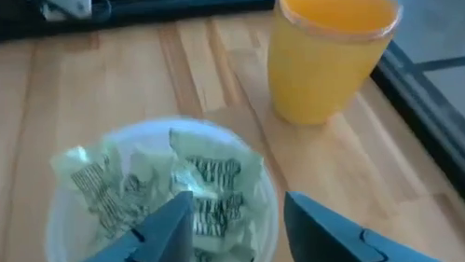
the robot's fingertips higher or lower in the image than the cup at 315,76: lower
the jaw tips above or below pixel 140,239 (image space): above
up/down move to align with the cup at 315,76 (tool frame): 3.2 cm up
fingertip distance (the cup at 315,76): 14.9 cm
